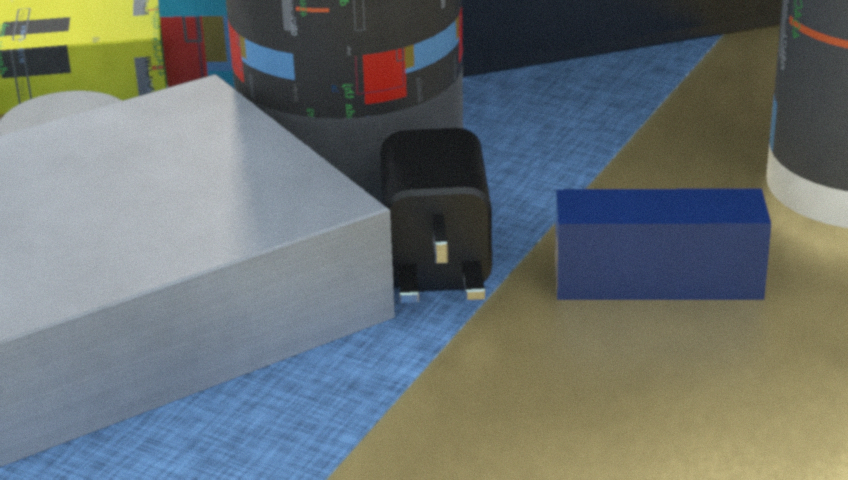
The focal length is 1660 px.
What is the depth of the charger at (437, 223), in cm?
59.8
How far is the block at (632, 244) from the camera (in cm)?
55.1
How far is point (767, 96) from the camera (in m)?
0.696
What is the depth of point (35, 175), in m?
0.561
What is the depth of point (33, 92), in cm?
69.4
